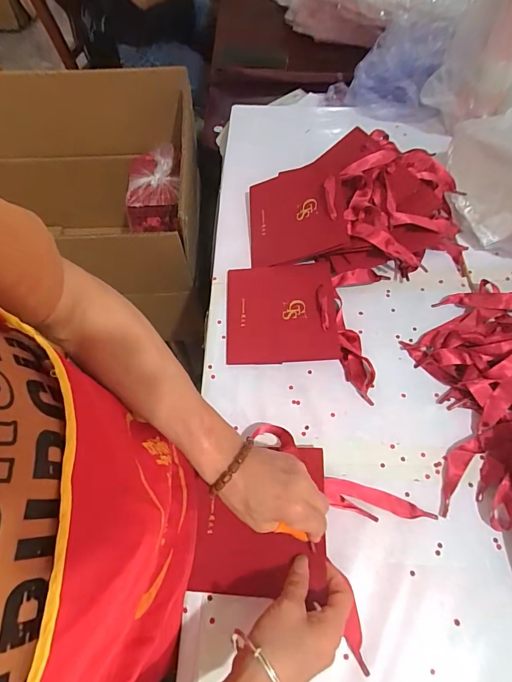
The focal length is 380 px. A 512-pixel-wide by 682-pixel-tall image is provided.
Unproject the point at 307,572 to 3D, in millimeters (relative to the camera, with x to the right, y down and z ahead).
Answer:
(47, 212, 347)

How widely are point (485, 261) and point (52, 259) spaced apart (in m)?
0.55

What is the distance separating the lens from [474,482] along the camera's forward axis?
414 millimetres

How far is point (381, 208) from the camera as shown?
0.49 meters

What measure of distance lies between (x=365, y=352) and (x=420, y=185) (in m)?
0.24

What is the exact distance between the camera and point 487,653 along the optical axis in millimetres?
352

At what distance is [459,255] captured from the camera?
539mm

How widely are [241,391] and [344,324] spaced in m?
0.16

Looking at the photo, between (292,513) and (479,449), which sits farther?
(479,449)

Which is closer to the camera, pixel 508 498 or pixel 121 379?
pixel 121 379

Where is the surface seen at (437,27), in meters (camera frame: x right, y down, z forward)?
(0.296, -0.511, 0.618)

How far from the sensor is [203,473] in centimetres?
33.2

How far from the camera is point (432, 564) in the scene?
1.264ft

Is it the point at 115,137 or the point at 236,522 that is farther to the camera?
the point at 115,137

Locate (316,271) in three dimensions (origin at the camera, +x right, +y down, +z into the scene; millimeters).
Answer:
(81, -93, 509)

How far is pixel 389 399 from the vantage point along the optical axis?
457 millimetres

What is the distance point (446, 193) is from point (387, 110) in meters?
0.25

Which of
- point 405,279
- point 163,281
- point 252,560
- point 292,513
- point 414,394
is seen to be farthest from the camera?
point 163,281

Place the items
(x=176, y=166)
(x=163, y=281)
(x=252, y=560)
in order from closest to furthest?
(x=252, y=560) < (x=163, y=281) < (x=176, y=166)

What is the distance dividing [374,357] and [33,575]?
0.41 m

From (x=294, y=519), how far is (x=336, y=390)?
0.610ft

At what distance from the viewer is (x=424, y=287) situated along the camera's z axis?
20.62 inches

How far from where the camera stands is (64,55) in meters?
1.48
